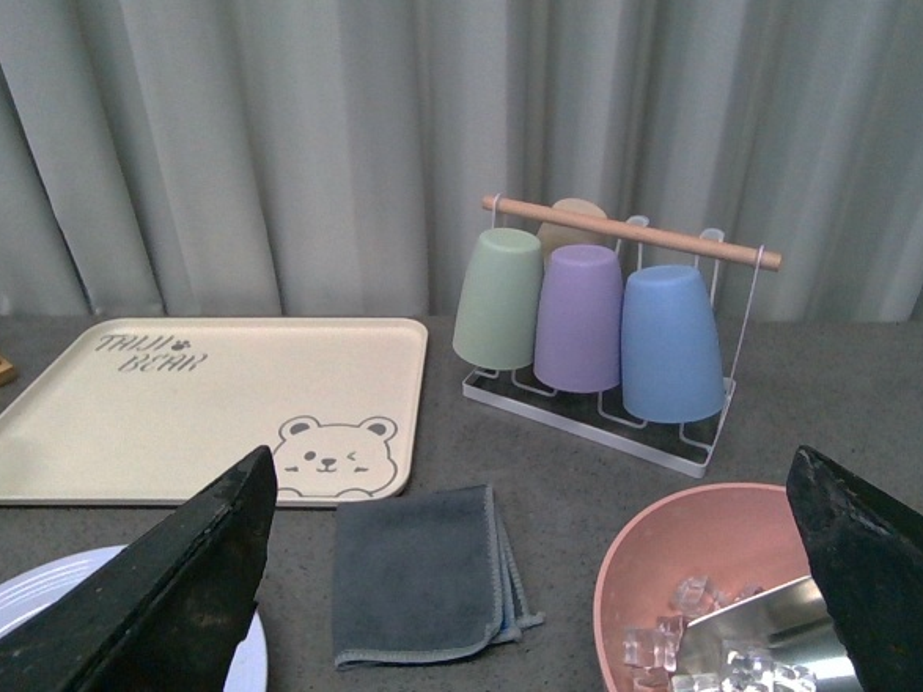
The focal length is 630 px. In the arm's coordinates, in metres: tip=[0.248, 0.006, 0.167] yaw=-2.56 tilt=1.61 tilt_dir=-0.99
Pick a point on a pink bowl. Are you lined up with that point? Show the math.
Pink bowl: pixel (640, 568)
Going straight down, the gripper lands: below the image
Error right in the image ≈ 0.086 m
Error up in the image ≈ 0.177 m
Image right, in the arm's axes = (cos(yaw), sin(yaw)) = (cos(-2.56), sin(-2.56)) = (-0.836, -0.549)
Image up, in the arm's axes = (-sin(yaw), cos(yaw)) = (0.549, -0.836)
Move = error right · image right + error up · image up = 0.086 · (-0.836, -0.549) + 0.177 · (0.549, -0.836) = (0.025, -0.195) m
New position = tip + move = (0.248, 0.006) + (0.025, -0.195) = (0.273, -0.189) m
Distance to move = √(0.025² + (-0.195)²) = 0.197 m
Lined up (within 0.02 m)? 0.197 ≥ 0.02, so no
